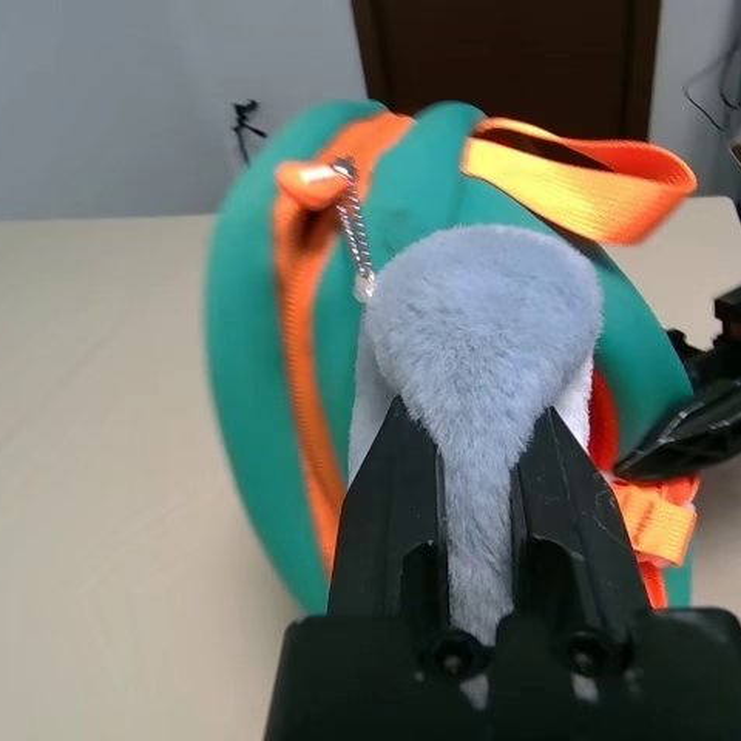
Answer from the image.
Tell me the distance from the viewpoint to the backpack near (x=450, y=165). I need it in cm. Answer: 19.5 cm
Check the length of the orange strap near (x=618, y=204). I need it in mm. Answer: 69 mm
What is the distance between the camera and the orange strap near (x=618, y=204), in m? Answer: 0.190 m
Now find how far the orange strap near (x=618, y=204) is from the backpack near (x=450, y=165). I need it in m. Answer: 0.054 m
